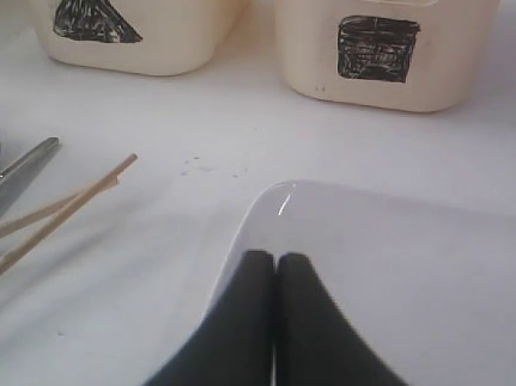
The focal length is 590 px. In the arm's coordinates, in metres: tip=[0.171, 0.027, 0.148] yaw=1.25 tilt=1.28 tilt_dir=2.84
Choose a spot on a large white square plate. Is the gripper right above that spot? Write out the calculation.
Large white square plate: pixel (468, 304)
Spot straight below the gripper: below the image
Gap right in the image: about 0.102 m
Gap up in the image: about 0.122 m
Image right, in the arm's axes = (cos(yaw), sin(yaw)) = (cos(1.25), sin(1.25)) = (0.315, 0.949)
Image up, in the arm's axes = (-sin(yaw), cos(yaw)) = (-0.949, 0.315)
Move = gap right * image right + gap up * image up = 0.102 * (0.315, 0.949) + 0.122 * (-0.949, 0.315) = (-0.084, 0.135) m
Target = tip + move = (0.171, 0.027) + (-0.084, 0.135) = (0.087, 0.162) m
Distance to move = sqrt((-0.084)^2 + 0.135^2) = 0.159 m
Lined up (within 0.02 m)? 0.159 >= 0.02, so no
